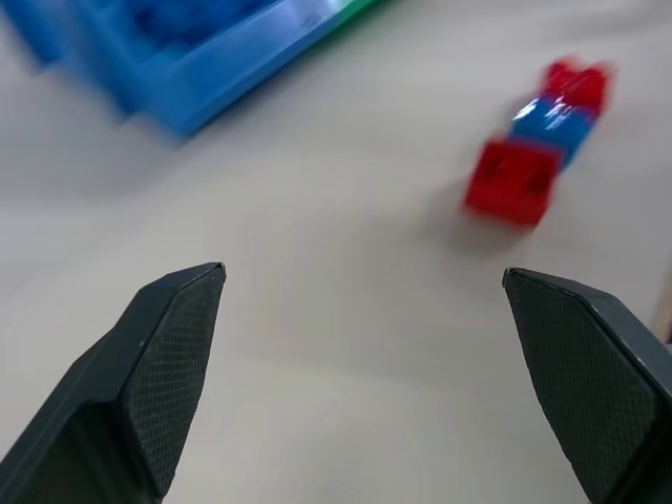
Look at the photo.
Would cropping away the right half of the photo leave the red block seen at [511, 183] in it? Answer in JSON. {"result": "no"}
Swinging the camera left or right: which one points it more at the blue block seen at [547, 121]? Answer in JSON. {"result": "right"}
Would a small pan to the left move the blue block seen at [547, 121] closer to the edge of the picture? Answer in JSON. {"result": "yes"}
